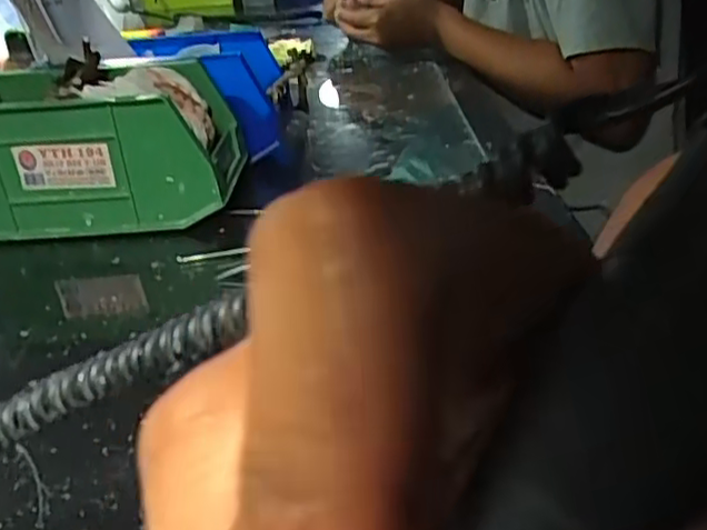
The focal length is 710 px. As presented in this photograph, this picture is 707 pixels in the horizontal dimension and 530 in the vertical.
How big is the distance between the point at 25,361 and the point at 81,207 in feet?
0.467

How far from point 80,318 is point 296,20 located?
0.887m

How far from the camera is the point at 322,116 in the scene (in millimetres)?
653

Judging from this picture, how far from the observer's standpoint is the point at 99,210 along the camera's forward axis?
446 mm

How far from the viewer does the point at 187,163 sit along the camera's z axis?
1.403 ft

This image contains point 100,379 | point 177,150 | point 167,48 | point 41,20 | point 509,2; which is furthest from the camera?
point 509,2

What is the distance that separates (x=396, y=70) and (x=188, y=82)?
1.233ft

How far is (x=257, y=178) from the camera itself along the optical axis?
0.557 metres

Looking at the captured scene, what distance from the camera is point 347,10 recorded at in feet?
2.806

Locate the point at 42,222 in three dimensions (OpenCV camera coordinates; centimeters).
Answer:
(-19.4, -2.7, 45.0)

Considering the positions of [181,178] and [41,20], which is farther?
[41,20]

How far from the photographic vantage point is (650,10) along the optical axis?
2.219ft

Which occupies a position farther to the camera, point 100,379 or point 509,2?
point 509,2

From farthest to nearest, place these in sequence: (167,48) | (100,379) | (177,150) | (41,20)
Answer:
(167,48), (41,20), (177,150), (100,379)

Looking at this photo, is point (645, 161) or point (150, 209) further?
point (645, 161)

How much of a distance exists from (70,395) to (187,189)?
298mm

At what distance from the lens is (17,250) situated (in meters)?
0.451

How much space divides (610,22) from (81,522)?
612 millimetres

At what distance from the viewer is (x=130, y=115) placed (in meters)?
0.415

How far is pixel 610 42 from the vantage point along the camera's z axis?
65.6cm

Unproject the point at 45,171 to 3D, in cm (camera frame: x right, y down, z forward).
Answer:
(-18.7, -5.7, 43.6)

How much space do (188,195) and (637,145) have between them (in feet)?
1.864

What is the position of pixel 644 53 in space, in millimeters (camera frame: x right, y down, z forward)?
(293, -213, 699)
